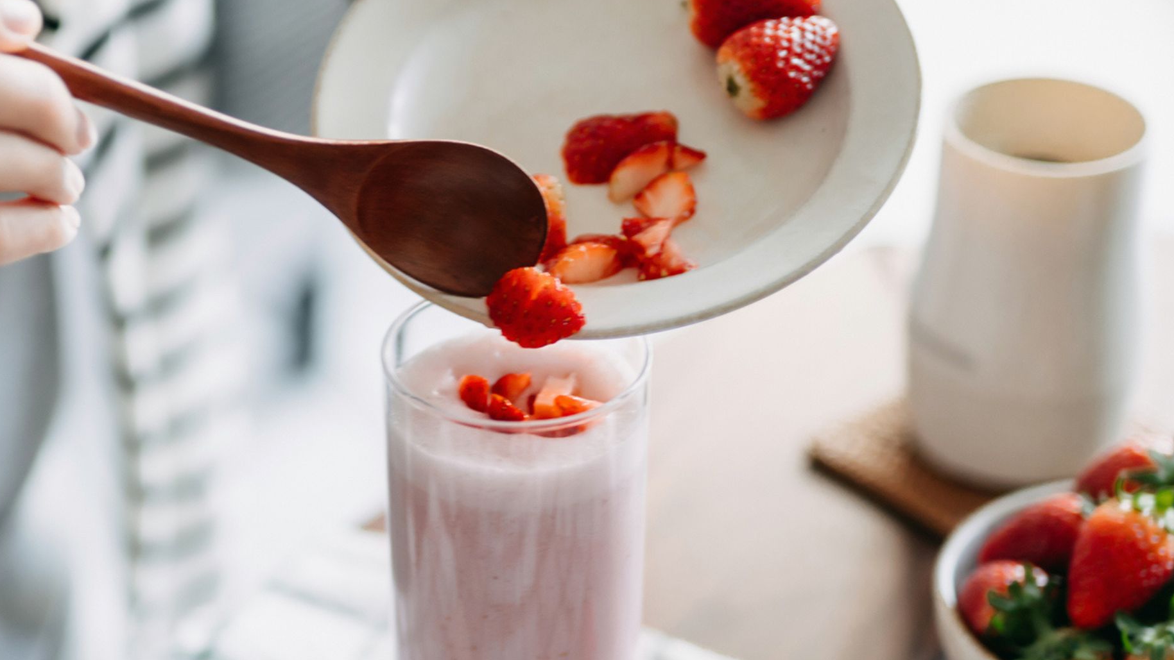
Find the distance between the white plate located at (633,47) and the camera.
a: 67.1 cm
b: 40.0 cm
a
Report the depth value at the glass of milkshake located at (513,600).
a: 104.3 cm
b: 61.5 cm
b
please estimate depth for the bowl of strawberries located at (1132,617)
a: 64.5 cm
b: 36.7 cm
a
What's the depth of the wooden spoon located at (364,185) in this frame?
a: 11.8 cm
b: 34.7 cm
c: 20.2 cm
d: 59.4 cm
d
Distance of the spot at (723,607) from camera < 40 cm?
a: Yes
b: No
b
